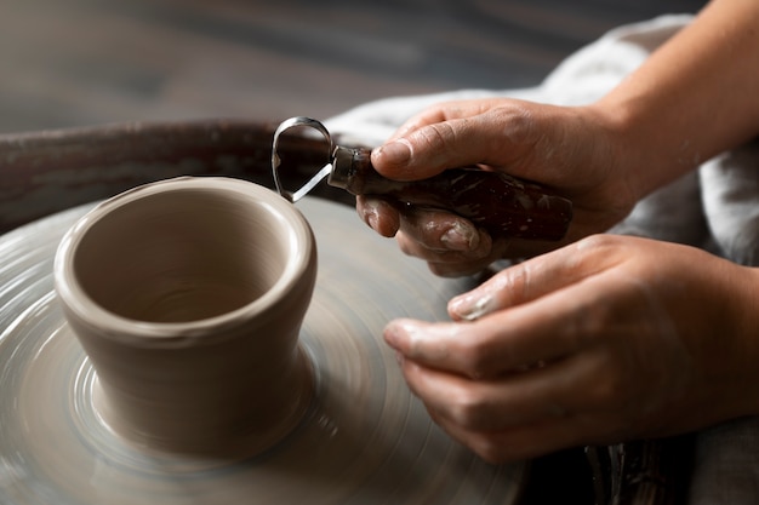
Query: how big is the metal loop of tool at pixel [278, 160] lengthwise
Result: Judging from the image, the metal loop of tool at pixel [278, 160] is about 44 millimeters long.
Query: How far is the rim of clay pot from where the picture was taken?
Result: Along the camera's viewing axis, the rim of clay pot is 545 millimeters out.
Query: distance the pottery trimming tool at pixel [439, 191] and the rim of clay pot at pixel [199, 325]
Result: The actual distance between the pottery trimming tool at pixel [439, 191] and the rim of clay pot at pixel [199, 325] is close to 158 millimeters.
